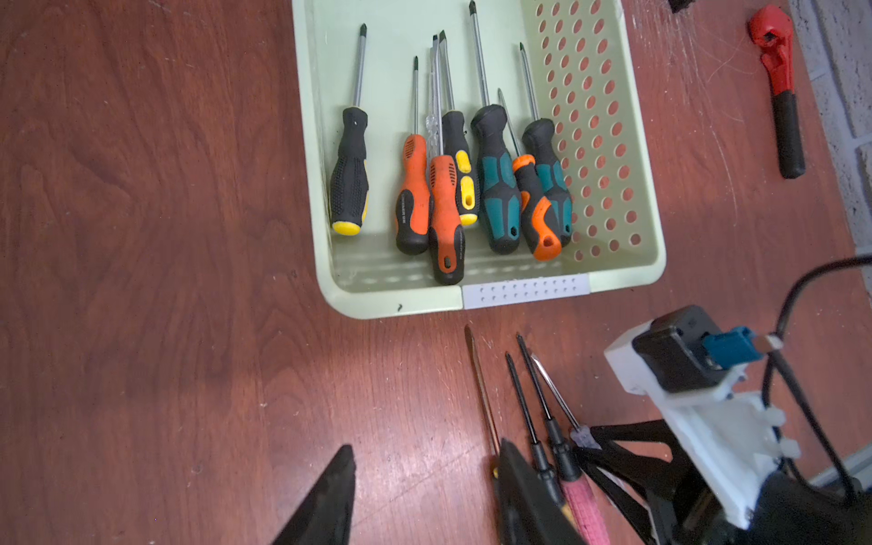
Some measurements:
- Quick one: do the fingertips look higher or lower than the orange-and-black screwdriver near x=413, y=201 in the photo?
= lower
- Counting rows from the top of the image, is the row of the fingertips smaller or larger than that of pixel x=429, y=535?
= smaller
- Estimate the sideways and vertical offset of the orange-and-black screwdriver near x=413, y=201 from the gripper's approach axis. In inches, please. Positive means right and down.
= -0.5, -1.4
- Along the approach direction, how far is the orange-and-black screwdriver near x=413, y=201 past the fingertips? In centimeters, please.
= 15.0
